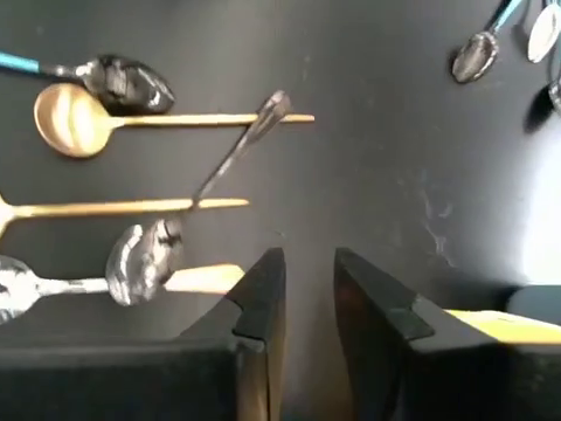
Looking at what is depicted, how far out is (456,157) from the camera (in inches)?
13.36

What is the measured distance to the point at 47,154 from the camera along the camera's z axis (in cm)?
21.2

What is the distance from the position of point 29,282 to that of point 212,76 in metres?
0.165

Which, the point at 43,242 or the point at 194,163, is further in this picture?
the point at 194,163

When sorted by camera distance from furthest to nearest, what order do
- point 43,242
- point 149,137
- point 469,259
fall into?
point 469,259 > point 149,137 > point 43,242

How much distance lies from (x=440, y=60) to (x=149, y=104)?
25.6cm

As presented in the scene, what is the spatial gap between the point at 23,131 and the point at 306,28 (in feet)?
0.668

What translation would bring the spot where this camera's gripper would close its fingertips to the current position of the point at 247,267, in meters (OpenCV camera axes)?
(-0.030, 0.020, 0.146)

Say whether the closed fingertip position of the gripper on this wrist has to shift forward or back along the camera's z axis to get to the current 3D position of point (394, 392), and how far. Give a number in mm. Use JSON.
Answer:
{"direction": "back", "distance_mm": 43}

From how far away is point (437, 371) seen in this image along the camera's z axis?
0.053 metres

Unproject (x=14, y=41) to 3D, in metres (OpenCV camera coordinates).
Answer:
(-0.150, -0.095, 0.209)

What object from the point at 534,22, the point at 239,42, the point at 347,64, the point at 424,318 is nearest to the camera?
the point at 424,318

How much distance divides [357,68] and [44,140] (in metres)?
0.227

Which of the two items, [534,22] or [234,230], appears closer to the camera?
[234,230]

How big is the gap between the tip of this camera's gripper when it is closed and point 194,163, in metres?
0.158

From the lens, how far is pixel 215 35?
0.257 m

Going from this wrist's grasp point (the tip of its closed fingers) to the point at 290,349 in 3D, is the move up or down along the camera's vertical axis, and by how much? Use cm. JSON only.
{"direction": "down", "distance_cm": 7.8}

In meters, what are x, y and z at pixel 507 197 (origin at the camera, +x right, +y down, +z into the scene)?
(0.215, -0.013, 0.362)

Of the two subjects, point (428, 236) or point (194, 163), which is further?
point (428, 236)

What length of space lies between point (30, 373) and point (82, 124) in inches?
7.99

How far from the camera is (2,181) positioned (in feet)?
0.664

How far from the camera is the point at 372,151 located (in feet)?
0.993

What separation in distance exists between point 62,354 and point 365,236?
0.896 feet

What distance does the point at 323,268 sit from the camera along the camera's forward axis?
0.913 feet

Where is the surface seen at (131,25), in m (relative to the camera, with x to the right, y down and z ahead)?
(-0.094, -0.117, 0.235)

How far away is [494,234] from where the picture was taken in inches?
13.89

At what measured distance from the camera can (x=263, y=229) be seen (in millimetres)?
261
